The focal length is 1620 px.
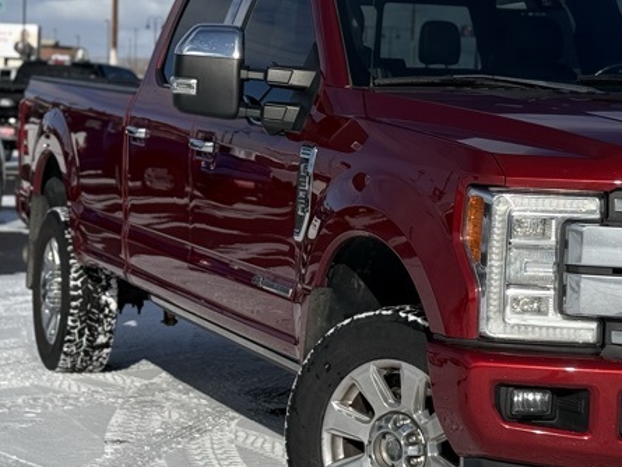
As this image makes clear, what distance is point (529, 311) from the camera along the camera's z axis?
14.6 ft

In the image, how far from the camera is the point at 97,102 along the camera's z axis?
8.18 m

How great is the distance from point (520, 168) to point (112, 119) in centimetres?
372

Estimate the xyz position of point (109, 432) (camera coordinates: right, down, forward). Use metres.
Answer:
(-0.89, 0.88, 7.30)

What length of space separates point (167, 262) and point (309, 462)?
2.15 m

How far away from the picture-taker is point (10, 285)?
12724 mm

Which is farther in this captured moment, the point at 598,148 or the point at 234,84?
the point at 234,84

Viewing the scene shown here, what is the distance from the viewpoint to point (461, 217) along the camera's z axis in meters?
4.56

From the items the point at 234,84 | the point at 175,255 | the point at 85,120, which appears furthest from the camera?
the point at 85,120

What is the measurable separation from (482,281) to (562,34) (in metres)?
1.86

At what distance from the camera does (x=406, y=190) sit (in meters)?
4.89

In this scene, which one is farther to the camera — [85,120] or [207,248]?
[85,120]

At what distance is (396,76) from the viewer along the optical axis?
5760mm

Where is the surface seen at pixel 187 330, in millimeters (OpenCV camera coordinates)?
(-775, 615, 10400)

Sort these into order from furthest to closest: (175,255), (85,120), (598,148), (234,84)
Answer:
(85,120), (175,255), (234,84), (598,148)

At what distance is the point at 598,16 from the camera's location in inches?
246

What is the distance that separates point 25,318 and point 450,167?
6.64 m

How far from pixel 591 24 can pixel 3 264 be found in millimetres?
9155

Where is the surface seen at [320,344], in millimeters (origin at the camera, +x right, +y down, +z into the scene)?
(32, 352, 5164)

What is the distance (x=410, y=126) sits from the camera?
5.11m

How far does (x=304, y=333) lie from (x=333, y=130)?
0.70m

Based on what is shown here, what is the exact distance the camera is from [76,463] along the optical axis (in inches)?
264
